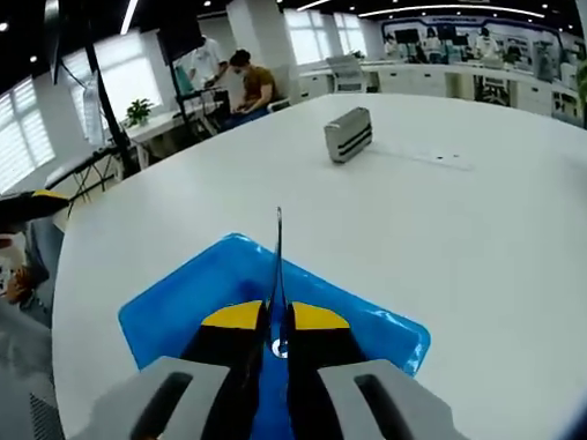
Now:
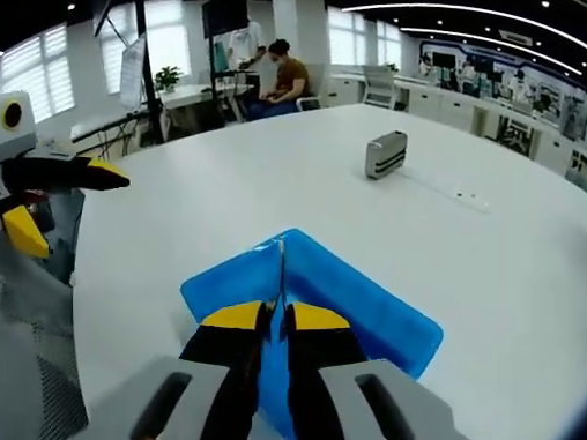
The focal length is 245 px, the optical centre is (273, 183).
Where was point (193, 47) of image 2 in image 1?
[158, 76]
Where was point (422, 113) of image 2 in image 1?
[393, 91]
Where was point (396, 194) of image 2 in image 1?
[366, 173]
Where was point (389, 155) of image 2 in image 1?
[352, 134]
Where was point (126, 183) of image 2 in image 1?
moved
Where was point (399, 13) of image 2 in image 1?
[353, 0]
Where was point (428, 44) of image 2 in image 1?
[388, 24]
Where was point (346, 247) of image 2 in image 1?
[310, 242]
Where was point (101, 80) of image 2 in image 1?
[76, 126]
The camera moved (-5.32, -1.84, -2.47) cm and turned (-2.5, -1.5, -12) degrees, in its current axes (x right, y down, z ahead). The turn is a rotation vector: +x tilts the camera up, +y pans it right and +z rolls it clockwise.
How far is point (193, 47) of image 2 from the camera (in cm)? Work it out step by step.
Match in image 1: (158, 76)
Lens distortion: too large to triangulate
Estimated depth ≈ 362.9 cm
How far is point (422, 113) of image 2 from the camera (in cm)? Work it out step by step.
Match in image 1: (393, 91)
Lens distortion: too large to triangulate
Estimated depth ≈ 209.8 cm
